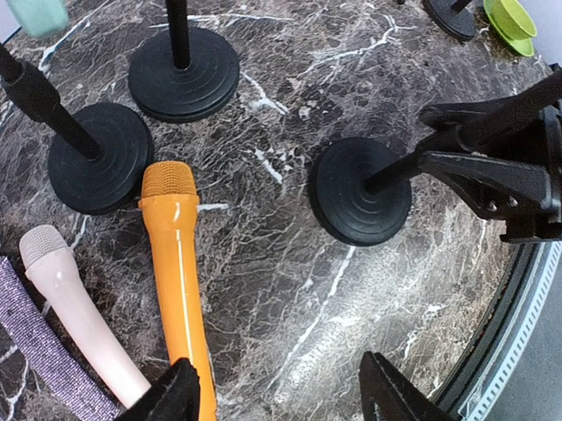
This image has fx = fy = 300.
**depth from camera for pixel (345, 98)
I need it in cm. Round it. Say it as you would aloud.**
Thirty-one centimetres.

**Is the separation between pixel (301, 317) and the camera under 50 centimetres?**
Yes.

**camera to the pale microphone near (78, 307) distance pls
I need it in cm. Round it. Say it as you would aloud.**
Twenty centimetres.

**depth check: the orange microphone near (176, 263) beyond pixel (278, 367)?**
No.

**camera to the glittery purple microphone near (35, 350) distance pls
I need it in cm. Round it. Say it as you would aloud.**
Eighteen centimetres.

